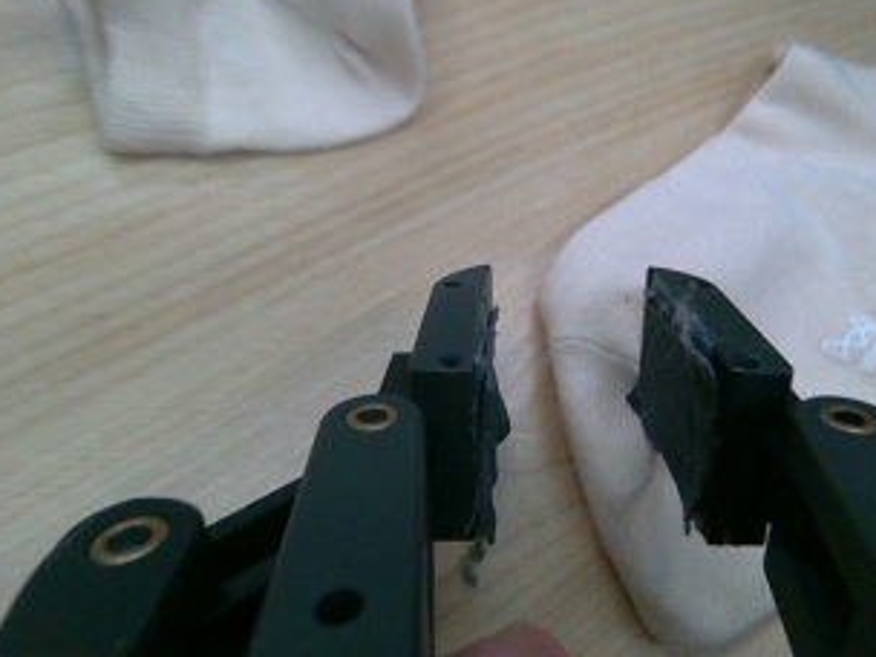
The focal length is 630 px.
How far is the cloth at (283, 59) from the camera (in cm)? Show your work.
True size: about 6.9 cm
Edges: (87, 59), (422, 59)
Size in the image = 422 - 87 = 335 px
Distance from the camera = focal length * true size / size in the image = 630 * 6.9 / 335 = 13.0 cm
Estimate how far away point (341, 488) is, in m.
0.06
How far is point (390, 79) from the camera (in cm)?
14.7
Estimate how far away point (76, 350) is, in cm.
10.6
